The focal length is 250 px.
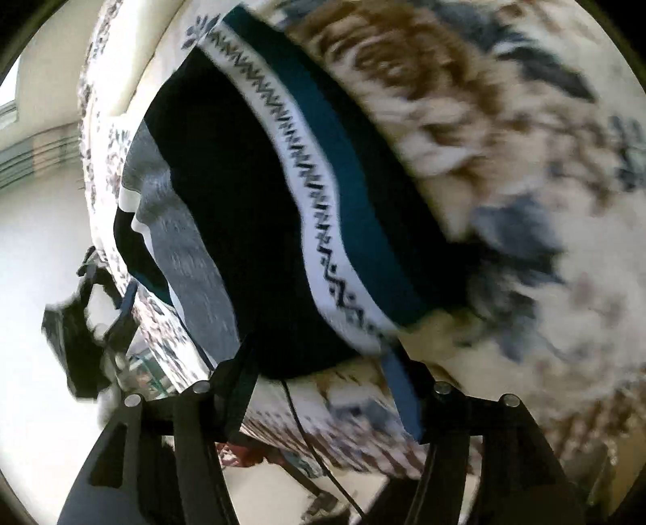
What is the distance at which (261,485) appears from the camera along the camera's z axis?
1.357 meters

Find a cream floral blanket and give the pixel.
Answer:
[504,169]

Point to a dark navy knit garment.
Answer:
(242, 209)

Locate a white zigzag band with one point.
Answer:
(306, 178)

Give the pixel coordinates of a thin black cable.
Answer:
[305, 437]

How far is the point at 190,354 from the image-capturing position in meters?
0.366

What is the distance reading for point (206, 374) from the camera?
0.368 meters
